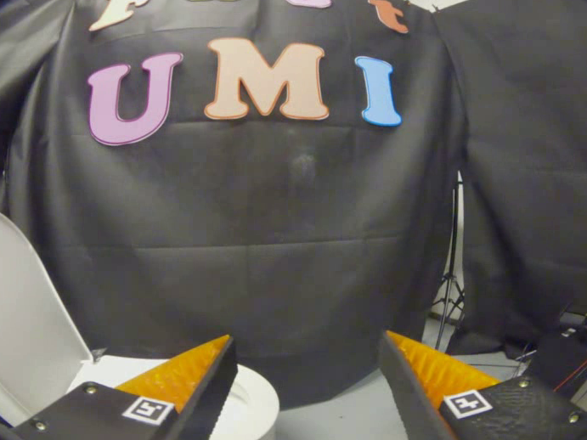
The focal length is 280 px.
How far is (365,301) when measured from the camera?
0.86 m

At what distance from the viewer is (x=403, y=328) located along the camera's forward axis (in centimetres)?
97.5

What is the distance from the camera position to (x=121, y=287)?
2.285 feet

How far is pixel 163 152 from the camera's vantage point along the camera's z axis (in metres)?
0.70

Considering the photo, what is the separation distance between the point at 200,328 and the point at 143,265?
274mm

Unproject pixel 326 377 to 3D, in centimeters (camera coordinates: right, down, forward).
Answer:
(11.5, 66.1, 86.3)

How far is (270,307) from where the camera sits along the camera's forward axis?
2.613 ft

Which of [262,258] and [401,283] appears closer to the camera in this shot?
[262,258]

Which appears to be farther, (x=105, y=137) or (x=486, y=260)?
(x=486, y=260)

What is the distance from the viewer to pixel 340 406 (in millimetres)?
815

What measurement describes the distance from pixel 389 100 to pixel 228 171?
60.1 cm

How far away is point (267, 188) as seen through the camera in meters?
0.78

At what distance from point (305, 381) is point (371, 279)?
19.39 inches

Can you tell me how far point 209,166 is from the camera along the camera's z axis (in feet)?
2.41

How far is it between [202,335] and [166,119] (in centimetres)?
73.7

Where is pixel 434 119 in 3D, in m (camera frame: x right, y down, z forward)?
(0.506, -0.431, 0.863)
